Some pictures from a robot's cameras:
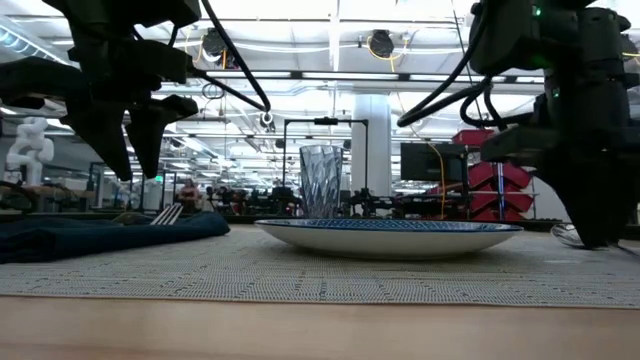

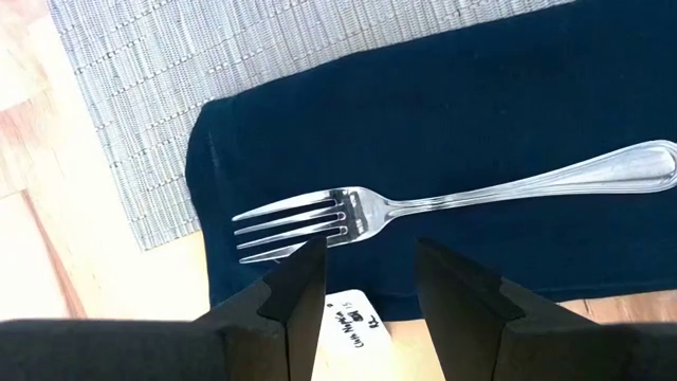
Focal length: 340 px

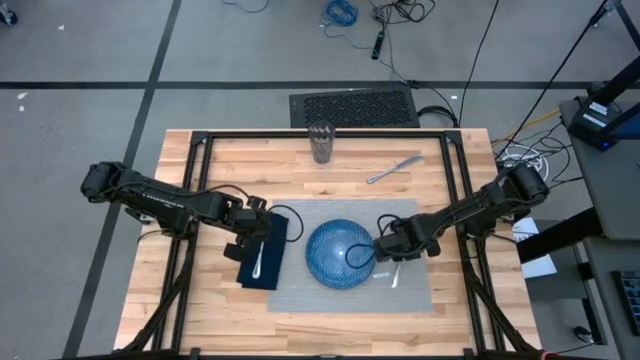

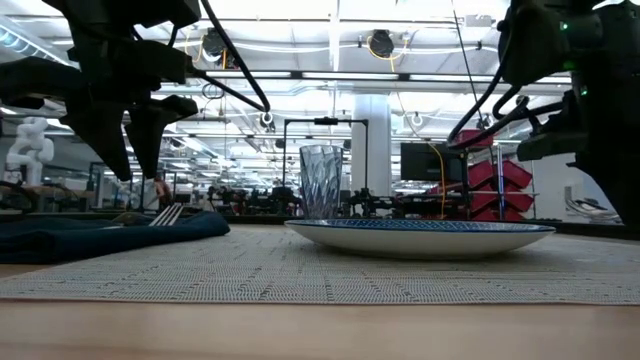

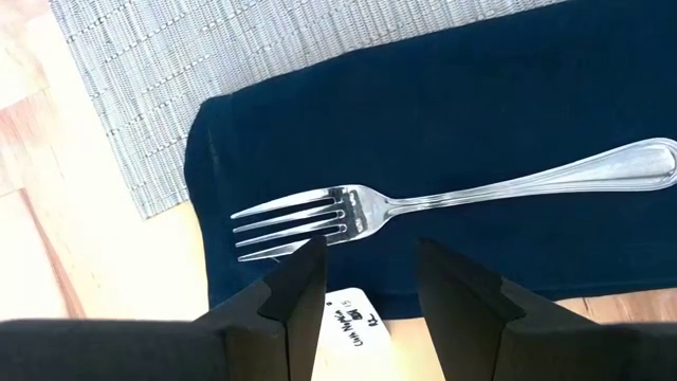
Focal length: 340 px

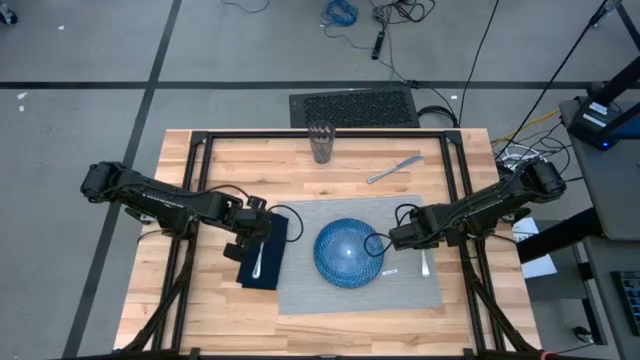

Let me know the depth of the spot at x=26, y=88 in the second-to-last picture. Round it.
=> Estimated at 20 cm.
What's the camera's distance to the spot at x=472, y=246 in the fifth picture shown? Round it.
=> Around 16 cm.
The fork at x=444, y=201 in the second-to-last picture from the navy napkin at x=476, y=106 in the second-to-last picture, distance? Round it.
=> My estimate is 4 cm.
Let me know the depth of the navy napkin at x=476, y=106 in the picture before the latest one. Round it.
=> About 15 cm.
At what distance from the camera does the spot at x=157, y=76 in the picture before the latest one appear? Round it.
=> It's roughly 18 cm from the lens.
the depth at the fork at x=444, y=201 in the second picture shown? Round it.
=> Approximately 16 cm.
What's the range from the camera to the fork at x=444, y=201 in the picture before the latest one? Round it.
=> Roughly 16 cm from the viewpoint.
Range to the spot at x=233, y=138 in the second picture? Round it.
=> Estimated at 16 cm.
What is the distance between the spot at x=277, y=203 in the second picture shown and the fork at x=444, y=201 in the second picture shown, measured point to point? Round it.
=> Around 8 cm.
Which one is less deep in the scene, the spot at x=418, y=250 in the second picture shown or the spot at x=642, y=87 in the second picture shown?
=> The closer one is the spot at x=418, y=250 in the second picture shown.
